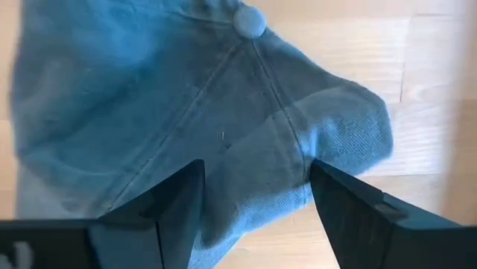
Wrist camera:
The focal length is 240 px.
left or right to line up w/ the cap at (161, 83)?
left

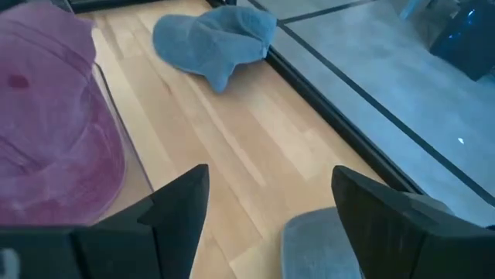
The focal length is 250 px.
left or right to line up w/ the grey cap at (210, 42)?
left

